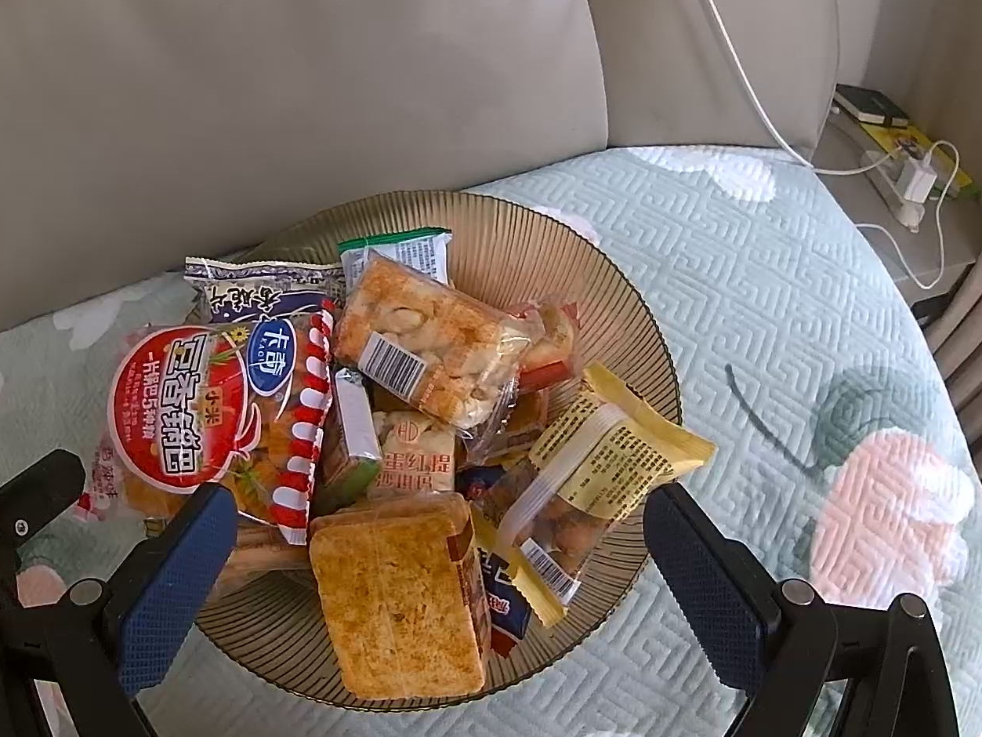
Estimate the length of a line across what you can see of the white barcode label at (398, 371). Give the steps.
Actual size ≈ 2.9 cm
Edges: (363, 350), (419, 383)
Apparent size = √((419 - 363)² + (383 - 350)²) = 65 px
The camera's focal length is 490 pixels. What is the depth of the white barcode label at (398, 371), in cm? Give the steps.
Depth = focal length × actual size / apparent size = 490 × 2.9 / 65 = 21.9 cm
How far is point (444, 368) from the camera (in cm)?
19.8
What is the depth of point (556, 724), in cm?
17.2
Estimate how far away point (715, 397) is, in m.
0.246
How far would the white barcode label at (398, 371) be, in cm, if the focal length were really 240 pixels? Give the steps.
Depth = focal length × actual size / apparent size = 240 × 2.9 / 65 = 10.7 cm
